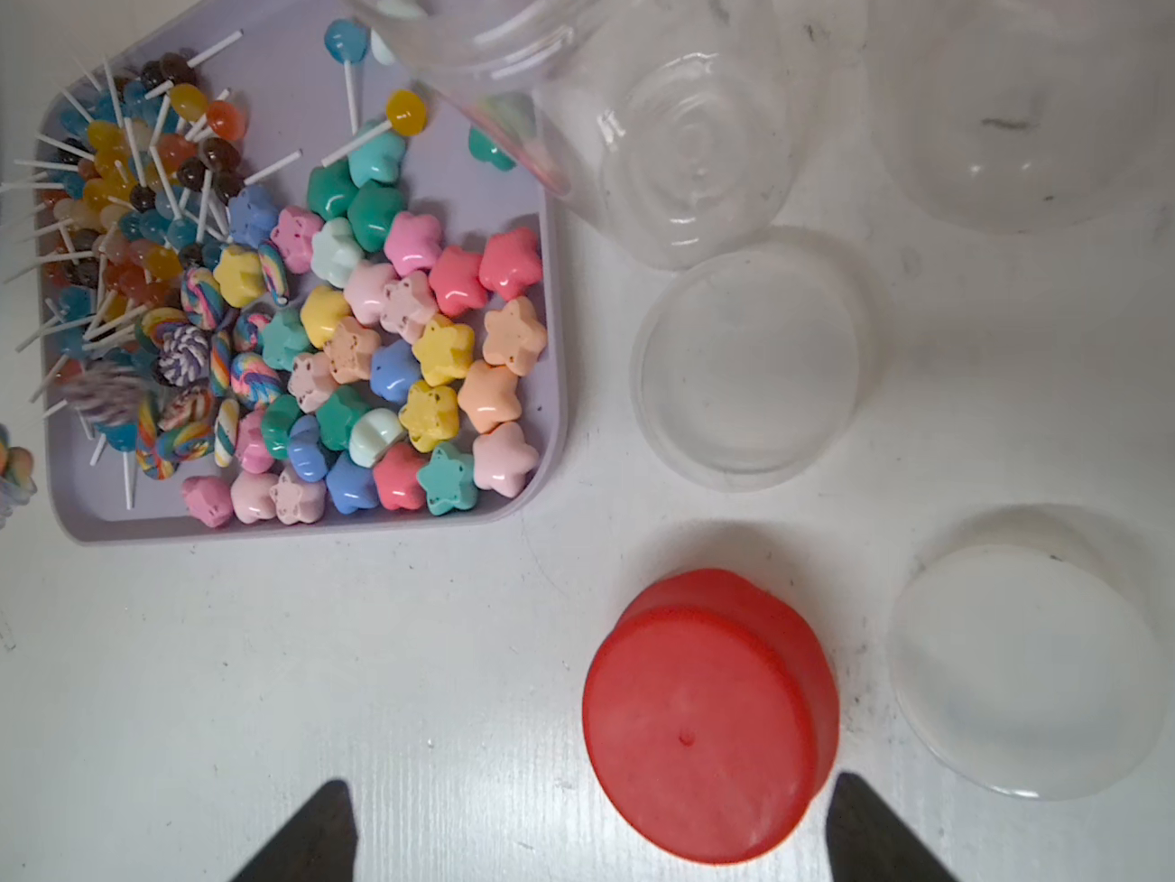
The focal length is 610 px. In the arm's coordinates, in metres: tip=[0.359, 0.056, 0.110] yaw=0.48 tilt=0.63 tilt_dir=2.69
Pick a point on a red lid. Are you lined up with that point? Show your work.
Red lid: at (699, 729)
Where the gripper would land if it went straight down: (687, 683)
Error right in the picture ~ 0.003 m
Error up in the picture ~ -0.012 m
Picture right, in the arm's axes = (cos(yaw), sin(yaw)) = (cos(0.48), sin(0.48)) = (0.887, 0.462)
Picture up, in the arm's axes = (-sin(yaw), cos(yaw)) = (-0.462, 0.887)
Move = error right * picture right + error up * picture up = 0.003 * (0.887, 0.462) + (-0.012) * (-0.462, 0.887) = (0.008, -0.009) m
Target = tip + move = (0.359, 0.056) + (0.008, -0.009) = (0.367, 0.047) m
Length of the move = sqrt(0.008**2 + (-0.009)**2) = 0.012 m
Lined up (within 0.02 m)? 0.012 < 0.02, so yes
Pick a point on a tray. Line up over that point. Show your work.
Tray: at (294, 92)
Where the gripper would land if it went straight down: (687, 683)
Error right in the picture ~ -0.176 m
Error up in the picture ~ 0.205 m
Picture right, in the arm's axes = (cos(yaw), sin(yaw)) = (cos(0.48), sin(0.48)) = (0.887, 0.462)
Picture up, in the arm's axes = (-sin(yaw), cos(yaw)) = (-0.462, 0.887)
Move = error right * picture right + error up * picture up = -0.176 * (0.887, 0.462) + 0.205 * (-0.462, 0.887) = (-0.251, 0.101) m
Target = tip + move = (0.359, 0.056) + (-0.251, 0.101) = (0.108, 0.157) m
Length of the move = sqrt((-0.251)**2 + 0.101**2) = 0.271 m
Lined up before moving (within 0.02 m)? 0.271 >= 0.02, so no
